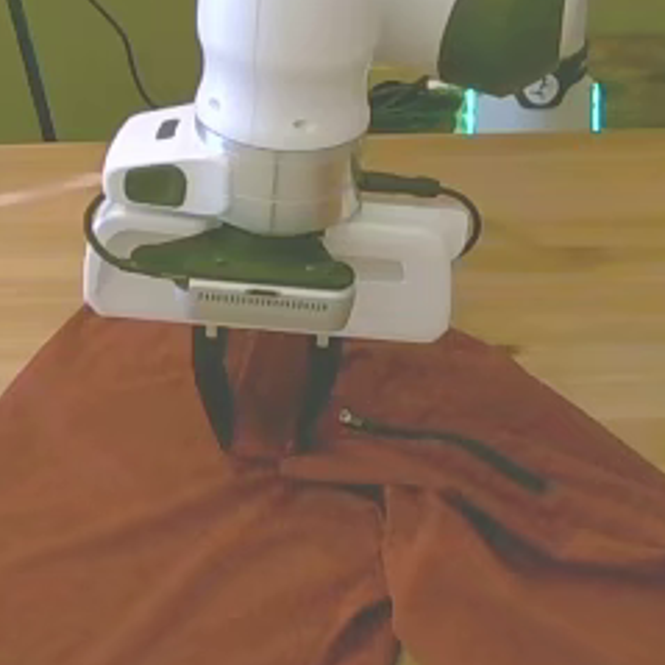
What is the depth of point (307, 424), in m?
0.64
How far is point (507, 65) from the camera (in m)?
0.55
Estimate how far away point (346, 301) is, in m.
0.59
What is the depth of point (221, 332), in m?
0.61
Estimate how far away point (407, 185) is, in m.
0.57
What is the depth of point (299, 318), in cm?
59.6
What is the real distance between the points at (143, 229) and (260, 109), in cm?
10.8
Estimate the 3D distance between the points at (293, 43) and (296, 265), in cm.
14.0
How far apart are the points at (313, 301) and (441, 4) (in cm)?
17.3
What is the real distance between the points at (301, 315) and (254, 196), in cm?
9.4
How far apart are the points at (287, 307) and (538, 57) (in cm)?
18.9
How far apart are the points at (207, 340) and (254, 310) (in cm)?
4.0
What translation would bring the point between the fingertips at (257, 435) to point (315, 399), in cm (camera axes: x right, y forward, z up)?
3.7, -2.9, 2.7
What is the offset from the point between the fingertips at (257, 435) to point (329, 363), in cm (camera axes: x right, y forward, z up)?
4.6, -4.2, 5.0
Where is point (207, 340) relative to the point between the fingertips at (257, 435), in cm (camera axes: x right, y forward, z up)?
-2.3, -4.9, 6.3
